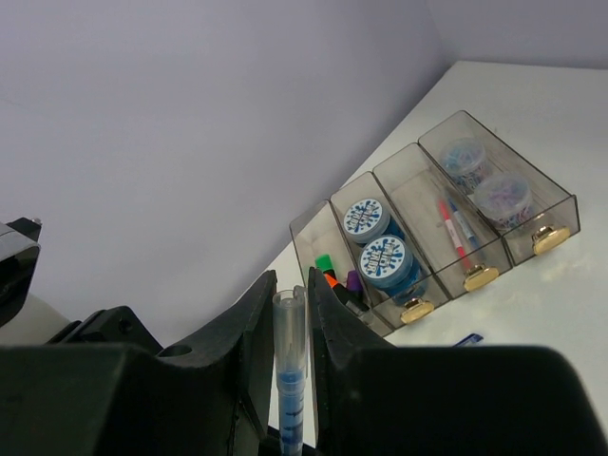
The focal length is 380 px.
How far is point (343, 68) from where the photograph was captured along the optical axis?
24.64 inches

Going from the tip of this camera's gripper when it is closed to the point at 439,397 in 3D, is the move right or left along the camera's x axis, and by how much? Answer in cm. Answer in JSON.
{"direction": "right", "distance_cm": 1.6}

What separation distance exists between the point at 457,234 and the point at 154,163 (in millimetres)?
426

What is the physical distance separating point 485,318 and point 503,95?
1.239 feet

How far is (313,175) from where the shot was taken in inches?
26.72

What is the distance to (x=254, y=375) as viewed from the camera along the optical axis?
8.2 cm

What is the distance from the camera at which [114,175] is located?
1.673ft

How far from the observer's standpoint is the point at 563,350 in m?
0.36

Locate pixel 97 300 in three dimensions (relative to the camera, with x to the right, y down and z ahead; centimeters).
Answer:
(-31.8, 10.7, 56.7)

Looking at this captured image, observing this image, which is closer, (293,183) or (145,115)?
(145,115)

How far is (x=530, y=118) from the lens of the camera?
0.54m

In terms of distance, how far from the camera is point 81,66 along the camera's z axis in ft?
1.46

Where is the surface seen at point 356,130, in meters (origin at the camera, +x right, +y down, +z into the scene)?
(0.094, -0.184, 0.690)

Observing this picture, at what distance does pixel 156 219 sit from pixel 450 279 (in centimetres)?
42.1

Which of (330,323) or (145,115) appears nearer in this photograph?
(330,323)

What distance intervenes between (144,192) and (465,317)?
45.7cm

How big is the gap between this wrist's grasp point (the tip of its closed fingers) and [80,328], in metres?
0.10

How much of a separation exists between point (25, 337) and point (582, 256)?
476mm

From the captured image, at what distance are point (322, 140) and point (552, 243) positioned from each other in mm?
395

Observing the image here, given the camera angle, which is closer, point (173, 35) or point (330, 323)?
point (330, 323)

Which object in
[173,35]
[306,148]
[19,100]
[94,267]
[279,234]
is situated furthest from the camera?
[279,234]

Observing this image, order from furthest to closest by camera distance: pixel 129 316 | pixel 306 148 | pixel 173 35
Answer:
pixel 306 148
pixel 173 35
pixel 129 316

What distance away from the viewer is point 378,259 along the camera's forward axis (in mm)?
452

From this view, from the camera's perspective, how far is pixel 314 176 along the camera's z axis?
0.68 meters

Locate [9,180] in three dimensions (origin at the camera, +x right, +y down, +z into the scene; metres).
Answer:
(-0.360, -0.060, 0.450)

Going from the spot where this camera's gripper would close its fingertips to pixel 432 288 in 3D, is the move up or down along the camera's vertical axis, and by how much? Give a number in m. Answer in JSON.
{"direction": "down", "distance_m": 0.046}

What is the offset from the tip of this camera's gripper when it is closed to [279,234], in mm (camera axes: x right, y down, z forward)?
(-43, -13, 542)
